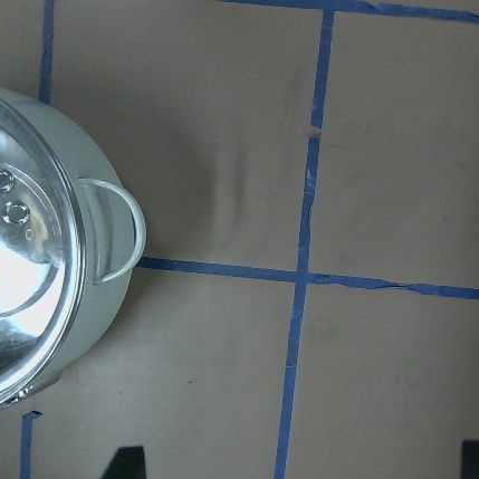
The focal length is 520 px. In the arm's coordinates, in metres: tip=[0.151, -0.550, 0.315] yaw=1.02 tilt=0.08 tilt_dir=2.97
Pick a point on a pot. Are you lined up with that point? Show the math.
Pot: pixel (25, 228)
Where the gripper would land: (285, 316)
Gap right in the image ≈ -0.217 m
Gap up in the image ≈ 0.085 m
Image right, in the arm's axes = (cos(yaw), sin(yaw)) = (cos(1.02), sin(1.02)) = (0.523, 0.852)
Image up, in the arm's axes = (-sin(yaw), cos(yaw)) = (-0.852, 0.523)
Move = gap right × image right + gap up × image up = -0.217 × (0.523, 0.852) + 0.085 × (-0.852, 0.523) = (-0.186, -0.140) m
Target = tip + move = (0.151, -0.550) + (-0.186, -0.140) = (-0.035, -0.690) m
Length of the move = √((-0.186)² + (-0.140)²) = 0.233 m
Lined up (within 0.02 m)? 0.233 ≥ 0.02, so no
